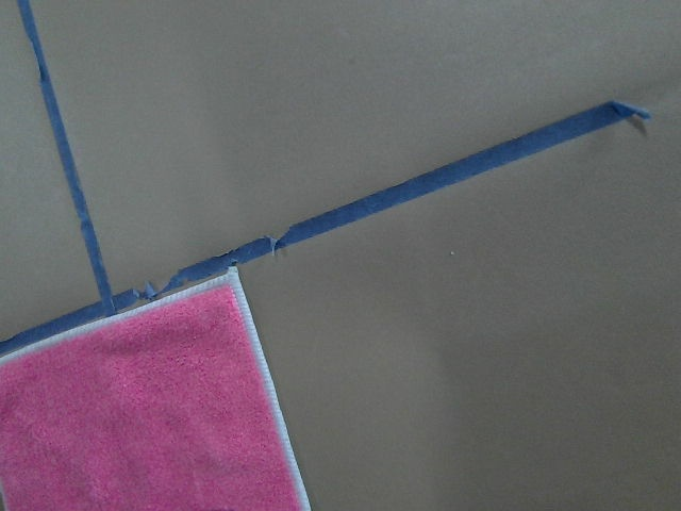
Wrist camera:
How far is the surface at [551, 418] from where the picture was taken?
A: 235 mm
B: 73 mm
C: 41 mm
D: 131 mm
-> A: 235 mm
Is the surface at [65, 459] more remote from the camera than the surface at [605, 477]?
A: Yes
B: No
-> A: Yes
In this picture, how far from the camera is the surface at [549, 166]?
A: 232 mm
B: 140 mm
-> A: 232 mm
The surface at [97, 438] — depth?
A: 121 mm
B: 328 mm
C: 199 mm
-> B: 328 mm
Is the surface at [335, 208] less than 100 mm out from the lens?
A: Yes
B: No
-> B: No
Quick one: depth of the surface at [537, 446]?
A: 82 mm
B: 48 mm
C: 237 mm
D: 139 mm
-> C: 237 mm
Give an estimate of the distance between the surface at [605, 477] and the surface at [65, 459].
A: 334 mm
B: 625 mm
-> A: 334 mm
